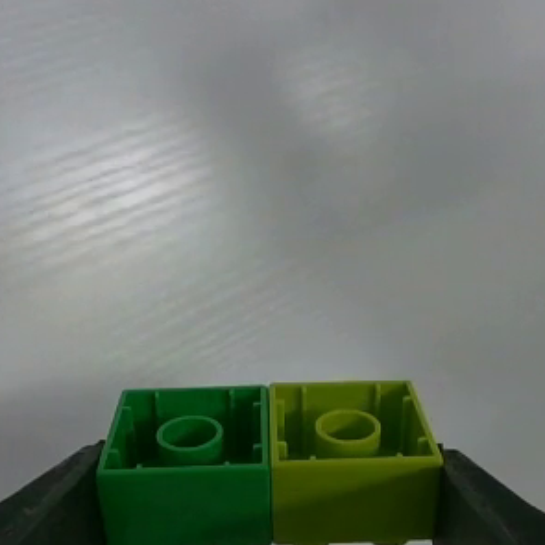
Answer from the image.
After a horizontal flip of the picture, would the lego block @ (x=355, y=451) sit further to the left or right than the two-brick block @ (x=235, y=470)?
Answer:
left
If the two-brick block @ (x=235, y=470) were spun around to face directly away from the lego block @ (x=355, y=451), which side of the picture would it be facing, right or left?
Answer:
left
